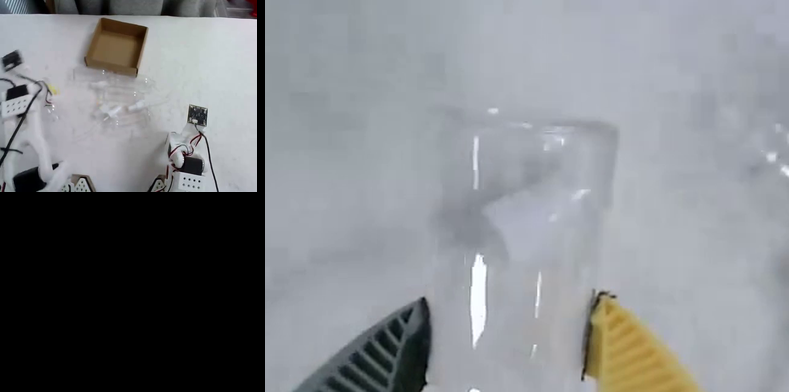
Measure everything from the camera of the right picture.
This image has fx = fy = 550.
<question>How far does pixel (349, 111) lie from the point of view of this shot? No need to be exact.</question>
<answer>182 mm.</answer>
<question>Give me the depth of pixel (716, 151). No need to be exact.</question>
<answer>203 mm.</answer>
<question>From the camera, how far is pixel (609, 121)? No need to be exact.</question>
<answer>196 mm.</answer>
